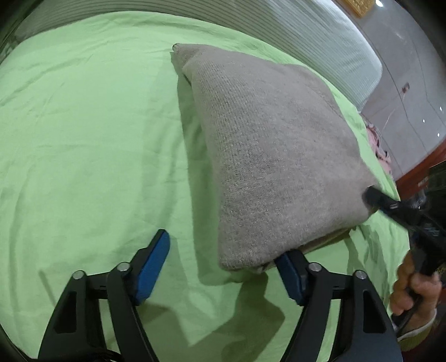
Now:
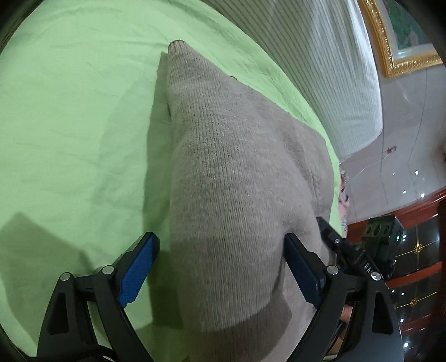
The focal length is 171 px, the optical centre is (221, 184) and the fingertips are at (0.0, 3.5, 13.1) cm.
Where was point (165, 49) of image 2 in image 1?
[171, 50]
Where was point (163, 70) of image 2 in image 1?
[175, 60]
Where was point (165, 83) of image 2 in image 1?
[180, 66]
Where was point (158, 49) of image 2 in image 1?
[167, 51]
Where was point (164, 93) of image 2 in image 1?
[181, 72]
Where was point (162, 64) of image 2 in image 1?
[173, 57]
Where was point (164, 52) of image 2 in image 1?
[172, 52]
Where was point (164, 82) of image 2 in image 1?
[178, 66]
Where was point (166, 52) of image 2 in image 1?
[173, 51]
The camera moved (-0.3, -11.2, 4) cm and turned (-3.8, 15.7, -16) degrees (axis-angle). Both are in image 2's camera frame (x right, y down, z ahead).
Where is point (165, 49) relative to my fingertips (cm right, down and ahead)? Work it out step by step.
In image 1: (171, 50)
Lens distortion: too large to triangulate
Depth by eye ~ 14.1 cm
Right of the camera ~ -6.3 cm
Down from the camera ~ -15.3 cm
From the fingertips = (right, down, depth) - fingertips = (-6.3, -15.3, 14.1) - (0.0, 3.5, 13.1) = (-6.3, -18.8, 1.0) cm
Between the fingers? no
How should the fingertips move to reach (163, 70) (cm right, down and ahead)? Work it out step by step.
In image 1: (175, 60)
Lens distortion: too large to triangulate
Depth by eye ~ 14.1 cm
Right of the camera ~ -6.0 cm
Down from the camera ~ -11.9 cm
From the fingertips = (right, down, depth) - fingertips = (-6.0, -11.9, 14.1) - (0.0, 3.5, 13.1) = (-6.0, -15.4, 1.0) cm
Between the fingers? no
